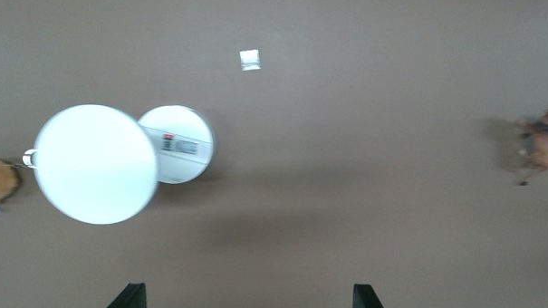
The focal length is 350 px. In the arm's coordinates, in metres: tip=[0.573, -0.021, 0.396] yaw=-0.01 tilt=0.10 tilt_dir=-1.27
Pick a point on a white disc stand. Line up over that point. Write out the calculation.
White disc stand: pixel (94, 164)
Where the gripper would land: (258, 153)
Offset right in the picture ≈ -0.152 m
Offset up in the picture ≈ 0.030 m (measured in the arm's xy plane; from this camera angle, the point appears below the landing spot)
Picture right, in the arm's axes = (cos(yaw), sin(yaw)) = (cos(-0.01), sin(-0.01)) = (1.000, -0.010)
Picture up, in the arm's axes = (-sin(yaw), cos(yaw)) = (0.010, 1.000)
Move = offset right * picture right + offset up * picture up = -0.152 * (1.000, -0.010) + 0.030 * (0.010, 1.000) = (-0.152, 0.032) m
Target = tip + move = (0.573, -0.021) + (-0.152, 0.032) = (0.421, 0.011) m
Distance to move = sqrt((-0.152)^2 + 0.032^2) = 0.155 m
Lined up before moving (within 0.02 m)? 0.155 >= 0.02, so no
